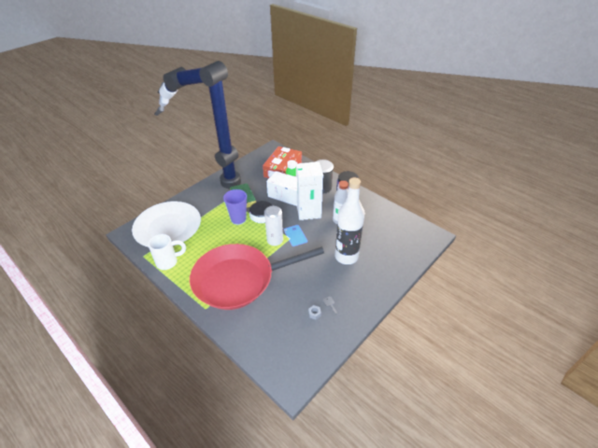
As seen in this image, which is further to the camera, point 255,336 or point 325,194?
point 325,194

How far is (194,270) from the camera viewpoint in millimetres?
1207

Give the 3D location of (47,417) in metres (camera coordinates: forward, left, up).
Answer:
(1.621, 1.012, -0.779)

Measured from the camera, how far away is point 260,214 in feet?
4.545

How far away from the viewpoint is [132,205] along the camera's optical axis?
253.9 centimetres

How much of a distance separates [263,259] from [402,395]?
3.001 feet

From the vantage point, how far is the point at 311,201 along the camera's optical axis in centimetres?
136.1

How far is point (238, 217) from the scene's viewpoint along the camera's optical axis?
1.375m

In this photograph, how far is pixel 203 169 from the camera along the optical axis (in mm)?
2806

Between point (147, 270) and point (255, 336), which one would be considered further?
point (147, 270)

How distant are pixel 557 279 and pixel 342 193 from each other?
1483mm

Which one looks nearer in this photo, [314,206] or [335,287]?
[335,287]

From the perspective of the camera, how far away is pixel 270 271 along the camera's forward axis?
1192 mm

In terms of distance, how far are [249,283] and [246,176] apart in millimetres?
533

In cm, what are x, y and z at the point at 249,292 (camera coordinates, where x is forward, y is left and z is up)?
(118.8, 14.5, -20.2)

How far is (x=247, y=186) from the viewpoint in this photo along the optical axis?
1508mm

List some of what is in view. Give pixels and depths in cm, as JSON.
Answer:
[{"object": "box", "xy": [282, 188], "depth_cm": 144.2}, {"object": "plate", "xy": [166, 222], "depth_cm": 140.5}, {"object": "can", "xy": [259, 211], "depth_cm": 139.5}]

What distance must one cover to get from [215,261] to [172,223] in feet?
0.833
